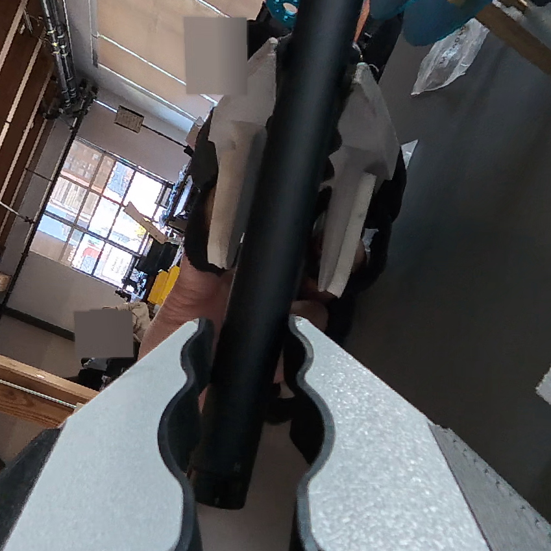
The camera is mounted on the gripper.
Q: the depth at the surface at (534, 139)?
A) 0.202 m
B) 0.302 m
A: A
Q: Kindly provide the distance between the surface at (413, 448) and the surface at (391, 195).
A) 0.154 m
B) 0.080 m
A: A
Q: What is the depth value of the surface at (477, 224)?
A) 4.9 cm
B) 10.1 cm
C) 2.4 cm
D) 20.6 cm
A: D
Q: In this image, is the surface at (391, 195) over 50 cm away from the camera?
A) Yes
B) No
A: B
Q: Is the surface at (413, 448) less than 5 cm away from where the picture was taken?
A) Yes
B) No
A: B
